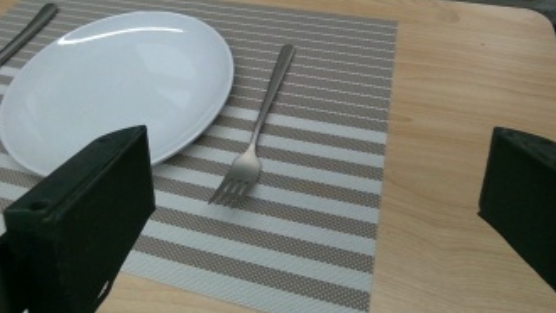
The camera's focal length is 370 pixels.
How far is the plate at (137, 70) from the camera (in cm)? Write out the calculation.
Real span ~ 19.8 cm
Opposite edges: (3, 103), (231, 78)
Apparent span = sqrt((231 - 3)**2 + (103 - 78)**2) = 229 px
Distance from the camera = focal length * real span / apparent span = 370 * 19.8 / 229 = 32.0 cm
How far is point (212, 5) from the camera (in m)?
0.420
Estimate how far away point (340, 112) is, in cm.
31.4
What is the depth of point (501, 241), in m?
0.240
